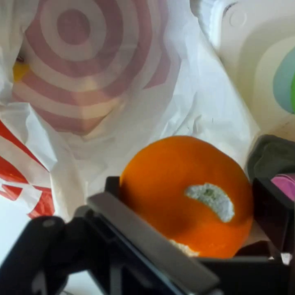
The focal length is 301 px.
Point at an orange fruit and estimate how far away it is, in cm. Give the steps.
Position in the image: (163, 171)
Edges: (140, 150), (247, 237)
Size in pixels = √((247 - 140)² + (237 - 150)²) = 138 px
True size ≈ 6.7 cm
Depth = focal length × true size / size in pixels = 301 × 6.7 / 138 = 14.6 cm
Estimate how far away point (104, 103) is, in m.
0.445
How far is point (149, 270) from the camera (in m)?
0.083
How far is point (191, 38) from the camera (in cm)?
29.4
